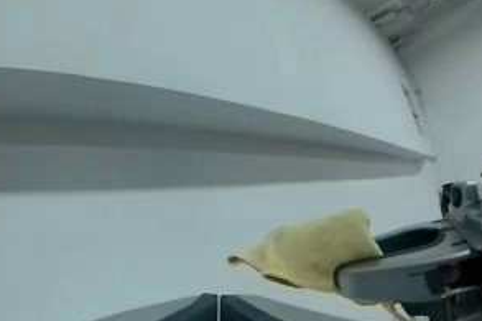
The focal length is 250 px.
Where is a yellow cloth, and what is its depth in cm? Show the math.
Position in the image: (303, 254)
Edges: (297, 225), (313, 289)
Span in pixels = √((313 − 297)² + (289 − 225)²) = 66 px
True span ≈ 5.6 cm
Depth = focal length × true span / span in pixels = 250 × 5.6 / 66 = 21.2 cm
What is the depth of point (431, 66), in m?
2.500
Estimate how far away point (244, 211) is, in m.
0.688
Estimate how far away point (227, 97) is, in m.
0.530
